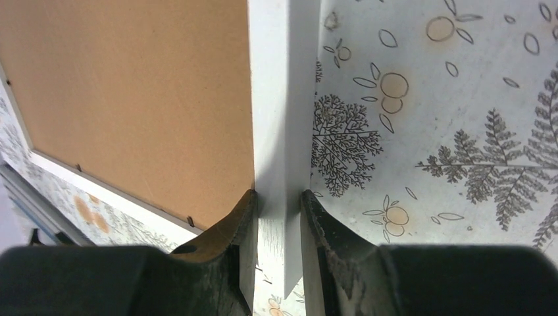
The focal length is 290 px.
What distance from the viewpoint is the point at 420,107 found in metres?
0.111

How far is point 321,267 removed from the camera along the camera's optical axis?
6.7 cm

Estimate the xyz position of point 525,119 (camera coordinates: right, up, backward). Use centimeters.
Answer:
(8.3, 1.4, -9.6)

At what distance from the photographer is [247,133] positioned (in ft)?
0.481

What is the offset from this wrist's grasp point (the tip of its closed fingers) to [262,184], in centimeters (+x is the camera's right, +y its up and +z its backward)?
(-0.8, 0.7, 1.4)

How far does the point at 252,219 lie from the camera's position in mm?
114

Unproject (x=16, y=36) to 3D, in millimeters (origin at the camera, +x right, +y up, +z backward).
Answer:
(-238, 112, -254)

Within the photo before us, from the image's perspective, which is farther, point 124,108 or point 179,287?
point 124,108

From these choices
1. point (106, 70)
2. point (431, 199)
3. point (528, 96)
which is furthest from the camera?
point (106, 70)

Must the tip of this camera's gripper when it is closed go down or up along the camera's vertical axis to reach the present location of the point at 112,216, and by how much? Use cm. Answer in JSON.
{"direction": "down", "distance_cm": 4.5}

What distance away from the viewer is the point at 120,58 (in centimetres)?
17.9

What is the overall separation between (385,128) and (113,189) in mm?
232

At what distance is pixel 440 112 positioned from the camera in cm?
10.8

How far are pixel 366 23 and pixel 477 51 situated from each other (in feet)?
0.131

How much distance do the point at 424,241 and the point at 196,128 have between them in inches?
5.21

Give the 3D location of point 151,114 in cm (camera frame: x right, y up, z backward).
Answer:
(-8.4, 3.0, -18.3)

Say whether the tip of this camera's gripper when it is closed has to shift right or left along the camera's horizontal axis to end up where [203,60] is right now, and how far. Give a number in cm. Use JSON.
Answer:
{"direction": "left", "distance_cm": 3.9}

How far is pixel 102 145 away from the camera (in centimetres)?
23.1

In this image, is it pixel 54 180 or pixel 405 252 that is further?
pixel 54 180

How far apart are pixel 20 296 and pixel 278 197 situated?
0.108m

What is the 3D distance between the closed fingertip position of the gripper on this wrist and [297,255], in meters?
0.037

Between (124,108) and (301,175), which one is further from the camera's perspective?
(124,108)

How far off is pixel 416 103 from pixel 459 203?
0.148 ft

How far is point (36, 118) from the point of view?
0.942ft

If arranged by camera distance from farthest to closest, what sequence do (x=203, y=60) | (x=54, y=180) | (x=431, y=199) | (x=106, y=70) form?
(x=54, y=180) > (x=106, y=70) > (x=203, y=60) > (x=431, y=199)

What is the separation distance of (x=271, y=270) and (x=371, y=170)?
80mm

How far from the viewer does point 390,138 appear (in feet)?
0.400
